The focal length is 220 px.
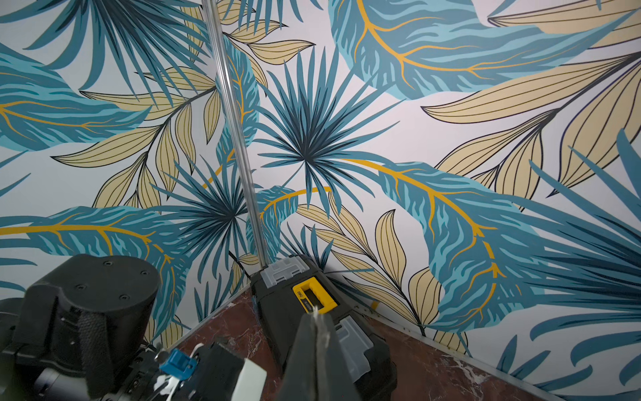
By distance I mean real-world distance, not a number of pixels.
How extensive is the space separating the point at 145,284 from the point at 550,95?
60.3cm

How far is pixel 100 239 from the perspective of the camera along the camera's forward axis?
57.9 cm

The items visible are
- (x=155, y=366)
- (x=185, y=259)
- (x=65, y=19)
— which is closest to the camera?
(x=155, y=366)

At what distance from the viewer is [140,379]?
0.182 metres

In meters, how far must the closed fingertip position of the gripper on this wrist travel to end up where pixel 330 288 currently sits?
0.516

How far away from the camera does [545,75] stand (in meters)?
0.370

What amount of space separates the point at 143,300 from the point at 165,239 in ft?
2.098

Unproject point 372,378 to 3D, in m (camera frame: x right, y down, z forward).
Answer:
(0.106, 0.310, 0.413)

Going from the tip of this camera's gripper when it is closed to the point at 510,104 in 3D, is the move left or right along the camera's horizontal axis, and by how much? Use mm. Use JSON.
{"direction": "right", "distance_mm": 352}

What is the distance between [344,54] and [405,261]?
0.525m

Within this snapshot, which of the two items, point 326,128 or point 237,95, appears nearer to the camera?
point 326,128

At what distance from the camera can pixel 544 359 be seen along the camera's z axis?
19.38 inches

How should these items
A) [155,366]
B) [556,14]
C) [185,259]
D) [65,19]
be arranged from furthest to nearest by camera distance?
[185,259] > [65,19] > [556,14] > [155,366]

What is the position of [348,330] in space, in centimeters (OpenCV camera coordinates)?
(6.9, 25.9, 46.6)

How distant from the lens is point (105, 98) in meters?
0.553

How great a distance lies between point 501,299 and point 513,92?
41.0 centimetres

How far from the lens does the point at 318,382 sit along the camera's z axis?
0.206ft

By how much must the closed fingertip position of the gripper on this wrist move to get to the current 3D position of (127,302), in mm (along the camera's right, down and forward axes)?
(-134, 19, 65)

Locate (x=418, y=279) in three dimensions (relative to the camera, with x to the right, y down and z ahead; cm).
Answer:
(28.2, 20.9, 61.4)

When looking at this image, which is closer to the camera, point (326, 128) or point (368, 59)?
point (368, 59)

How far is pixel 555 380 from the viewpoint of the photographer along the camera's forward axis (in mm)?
492

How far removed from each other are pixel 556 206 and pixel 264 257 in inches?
36.66

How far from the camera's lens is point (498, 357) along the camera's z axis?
54.7 cm

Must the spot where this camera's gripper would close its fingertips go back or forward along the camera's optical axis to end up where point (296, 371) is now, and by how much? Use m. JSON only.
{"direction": "back", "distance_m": 0.031}

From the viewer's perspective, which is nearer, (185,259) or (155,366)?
(155,366)

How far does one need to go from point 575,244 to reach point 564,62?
0.964 feet

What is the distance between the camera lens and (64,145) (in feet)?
1.668
